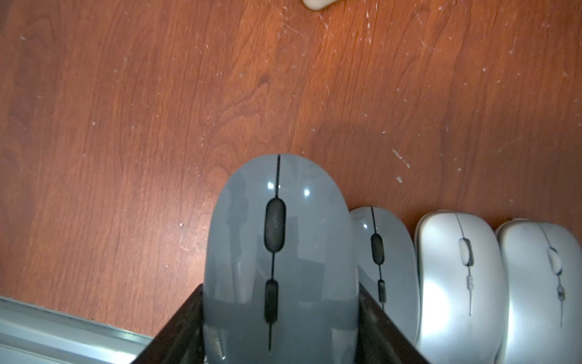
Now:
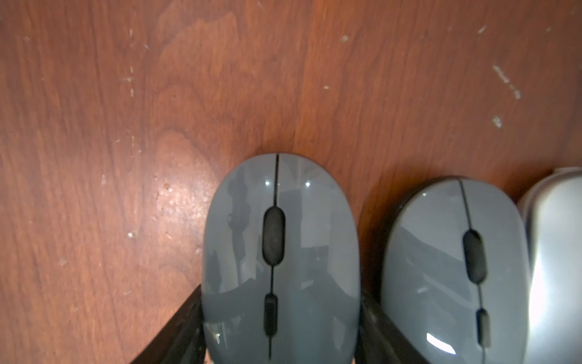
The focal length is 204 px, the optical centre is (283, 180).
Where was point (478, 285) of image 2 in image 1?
[379, 265]
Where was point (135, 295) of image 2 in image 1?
[173, 267]
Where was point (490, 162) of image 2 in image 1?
[398, 202]
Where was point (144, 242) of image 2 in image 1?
[188, 230]
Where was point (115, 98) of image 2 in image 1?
[192, 147]
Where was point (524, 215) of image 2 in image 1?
[415, 233]
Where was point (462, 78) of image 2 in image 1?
[376, 154]
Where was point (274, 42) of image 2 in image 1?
[277, 128]
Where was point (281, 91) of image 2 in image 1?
[279, 152]
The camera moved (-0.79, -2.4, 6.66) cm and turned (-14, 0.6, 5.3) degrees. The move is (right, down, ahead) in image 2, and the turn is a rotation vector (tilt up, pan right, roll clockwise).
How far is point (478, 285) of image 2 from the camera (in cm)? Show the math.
In image 1: (379, 265)
Lens distortion: small, but non-square pixels can throw off triangulation
Estimated depth ≈ 7.4 cm
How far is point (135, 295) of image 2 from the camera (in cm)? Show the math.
In image 1: (173, 267)
Lens distortion: small, but non-square pixels can throw off triangulation
Estimated depth ≈ 10.4 cm
